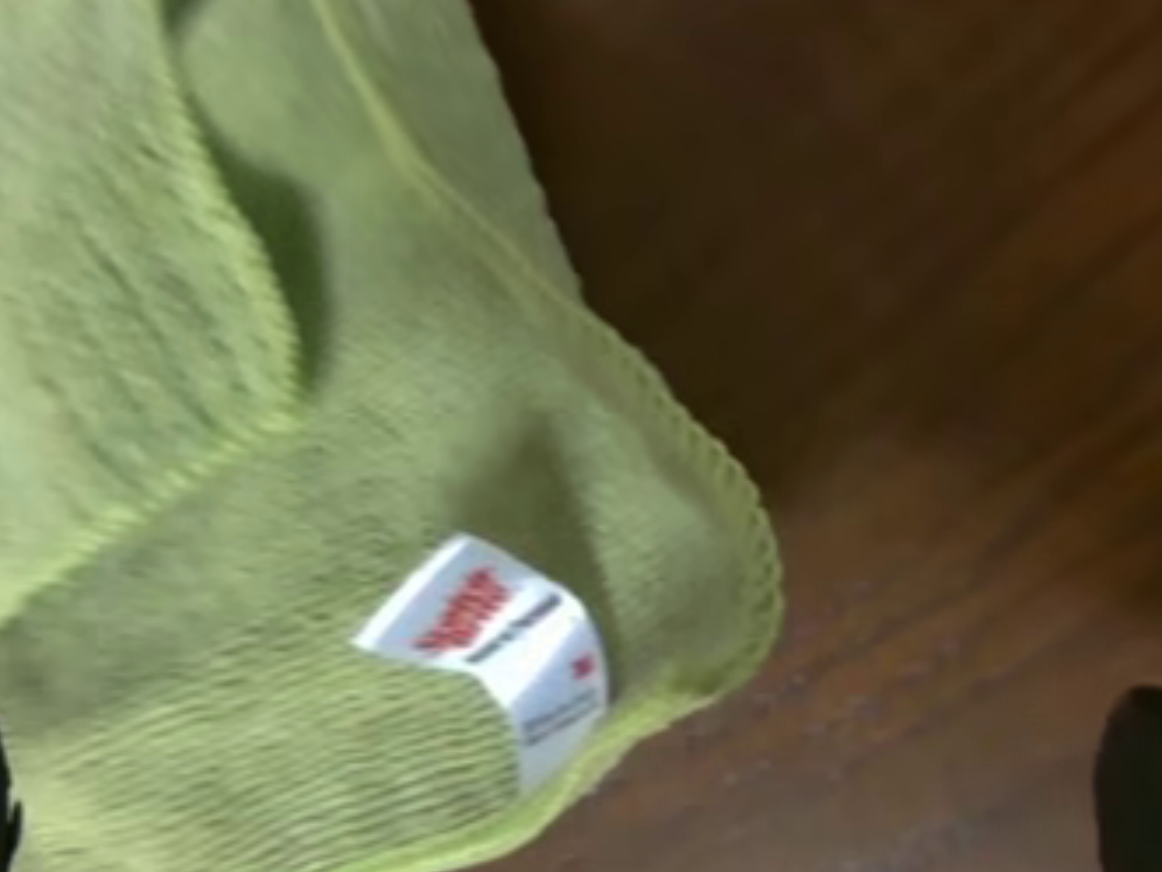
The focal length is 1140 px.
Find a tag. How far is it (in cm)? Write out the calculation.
Location: (481, 618)
Opposite edges: (413, 575), (590, 729)
Apparent size = √((590 - 413)² + (729 - 575)²) = 235 px
True size ≈ 3.1 cm
Distance = focal length · true size / apparent size = 1140 · 3.1 / 235 = 15.0 cm
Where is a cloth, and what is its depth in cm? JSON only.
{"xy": [138, 341], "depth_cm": 17.3}
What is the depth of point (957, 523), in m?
0.136
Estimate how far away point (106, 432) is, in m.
0.177
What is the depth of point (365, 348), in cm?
16.8
